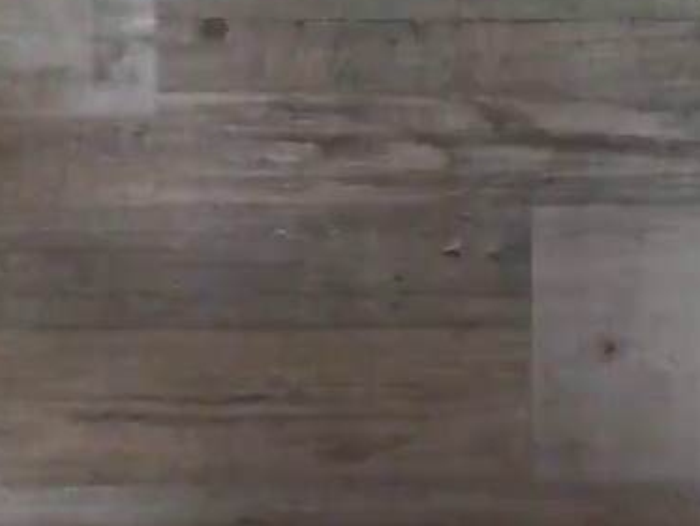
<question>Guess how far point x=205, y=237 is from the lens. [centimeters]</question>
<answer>75.4</answer>
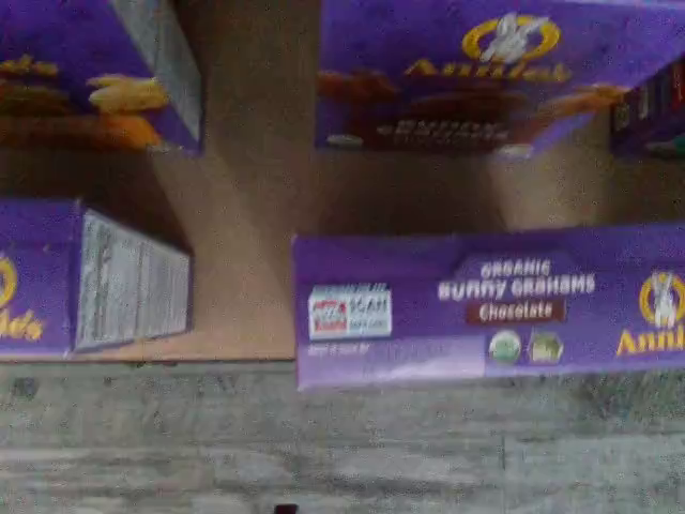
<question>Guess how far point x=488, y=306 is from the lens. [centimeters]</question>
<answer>19.4</answer>
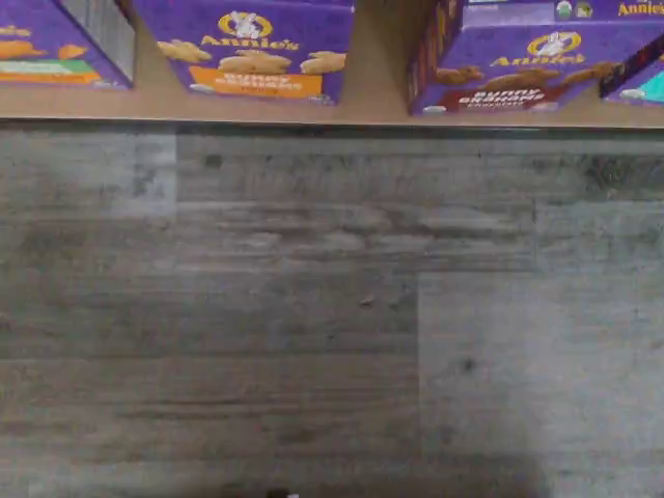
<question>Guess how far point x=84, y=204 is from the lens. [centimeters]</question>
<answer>63.3</answer>
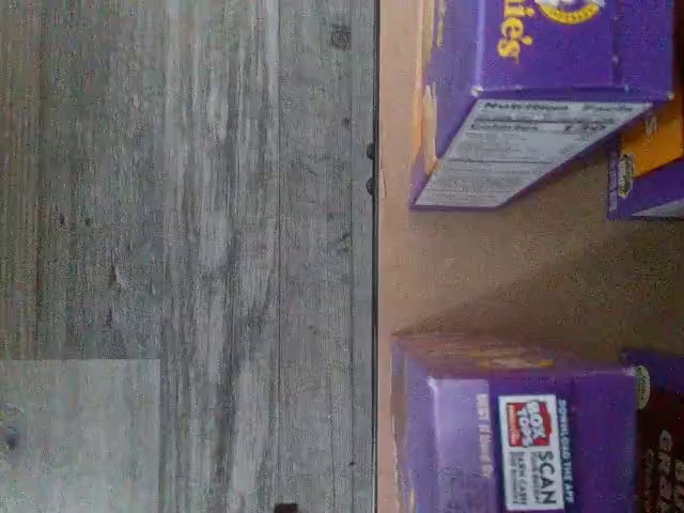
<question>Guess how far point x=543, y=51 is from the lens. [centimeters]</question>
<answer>14.9</answer>
